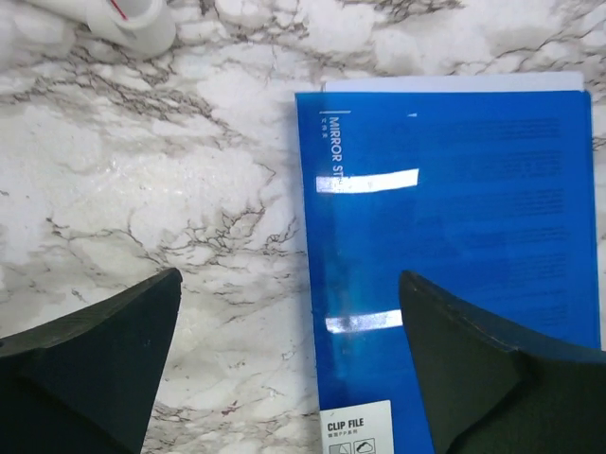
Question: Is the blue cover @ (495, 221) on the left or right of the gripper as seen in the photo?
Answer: right

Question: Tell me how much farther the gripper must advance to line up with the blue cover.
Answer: 4.4 inches

